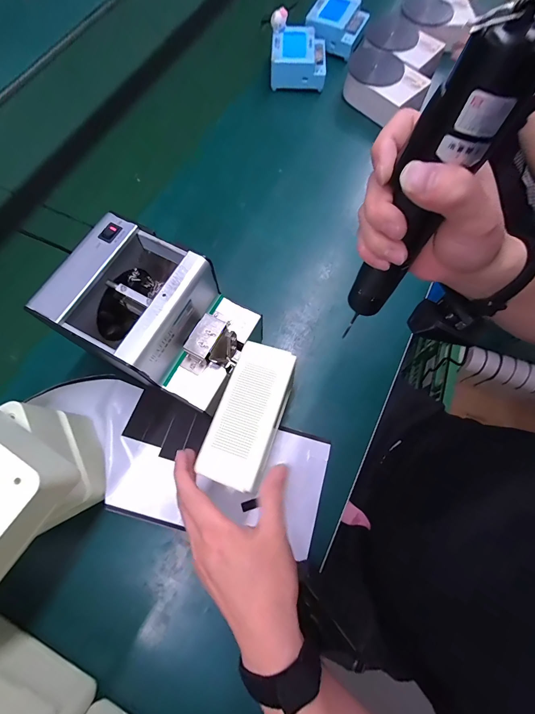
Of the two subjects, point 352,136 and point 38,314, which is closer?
point 38,314

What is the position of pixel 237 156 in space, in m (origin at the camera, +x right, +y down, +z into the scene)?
(-0.051, -0.348, 0.553)

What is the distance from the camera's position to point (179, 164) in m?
0.559

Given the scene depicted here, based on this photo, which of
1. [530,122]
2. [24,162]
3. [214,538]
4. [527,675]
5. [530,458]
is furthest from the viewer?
[24,162]

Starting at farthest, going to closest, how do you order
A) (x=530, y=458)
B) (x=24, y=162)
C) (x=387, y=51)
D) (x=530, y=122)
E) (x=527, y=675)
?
1. (x=24, y=162)
2. (x=387, y=51)
3. (x=530, y=122)
4. (x=530, y=458)
5. (x=527, y=675)

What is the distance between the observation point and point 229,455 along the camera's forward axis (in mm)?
285

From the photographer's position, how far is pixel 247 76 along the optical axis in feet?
1.961

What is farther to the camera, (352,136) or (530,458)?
(352,136)

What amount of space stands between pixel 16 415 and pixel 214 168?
47.7cm

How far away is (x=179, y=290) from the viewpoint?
29.5 centimetres

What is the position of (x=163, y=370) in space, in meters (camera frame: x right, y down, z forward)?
(-0.109, 0.014, 0.334)

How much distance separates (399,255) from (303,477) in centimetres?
26.9

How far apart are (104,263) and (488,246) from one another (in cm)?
31.5

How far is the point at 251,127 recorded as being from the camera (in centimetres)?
55.7

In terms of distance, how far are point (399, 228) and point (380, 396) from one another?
273 millimetres

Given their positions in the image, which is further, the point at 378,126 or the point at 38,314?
the point at 378,126

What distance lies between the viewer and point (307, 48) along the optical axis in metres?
0.570

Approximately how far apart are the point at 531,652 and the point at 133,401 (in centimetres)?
48.4

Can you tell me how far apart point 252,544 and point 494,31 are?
33.0 cm

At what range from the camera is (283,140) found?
0.555 metres

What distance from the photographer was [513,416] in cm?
108.7

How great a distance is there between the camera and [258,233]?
49.6 centimetres

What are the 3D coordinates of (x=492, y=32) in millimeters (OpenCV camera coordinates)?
(95, -137, 135)
